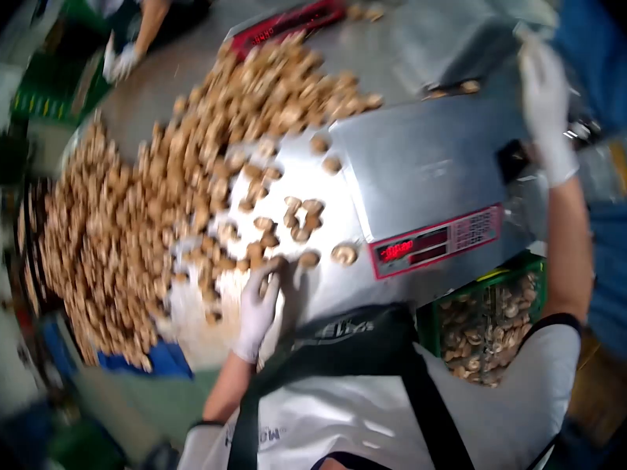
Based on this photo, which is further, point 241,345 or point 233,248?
point 233,248

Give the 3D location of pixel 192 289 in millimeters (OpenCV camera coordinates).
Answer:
(-318, 144, 568)

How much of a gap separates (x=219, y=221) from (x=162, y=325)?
387 mm

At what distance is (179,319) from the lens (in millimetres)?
577

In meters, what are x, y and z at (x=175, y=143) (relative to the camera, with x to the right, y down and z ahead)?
(-0.317, -0.213, 0.461)

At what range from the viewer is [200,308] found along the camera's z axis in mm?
562

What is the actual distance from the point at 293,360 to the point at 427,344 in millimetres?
375

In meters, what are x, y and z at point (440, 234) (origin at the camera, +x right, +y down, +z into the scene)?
(0.241, -0.001, 0.412)

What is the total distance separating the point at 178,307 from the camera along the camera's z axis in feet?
1.889

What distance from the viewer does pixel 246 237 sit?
0.544 meters

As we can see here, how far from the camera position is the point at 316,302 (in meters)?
0.519

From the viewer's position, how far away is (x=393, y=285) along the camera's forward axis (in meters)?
0.499

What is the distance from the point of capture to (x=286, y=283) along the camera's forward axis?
1.730ft

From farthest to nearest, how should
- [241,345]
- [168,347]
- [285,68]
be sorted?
[168,347] → [285,68] → [241,345]

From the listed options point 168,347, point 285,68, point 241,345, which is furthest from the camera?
point 168,347

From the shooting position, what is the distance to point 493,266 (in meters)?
0.449

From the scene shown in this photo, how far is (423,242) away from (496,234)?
0.184 m

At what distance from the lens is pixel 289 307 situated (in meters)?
0.534

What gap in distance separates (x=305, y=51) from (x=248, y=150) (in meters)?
0.282

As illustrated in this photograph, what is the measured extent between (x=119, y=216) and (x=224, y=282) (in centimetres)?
35.5

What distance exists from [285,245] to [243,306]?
176 millimetres

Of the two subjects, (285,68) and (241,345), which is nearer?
(241,345)
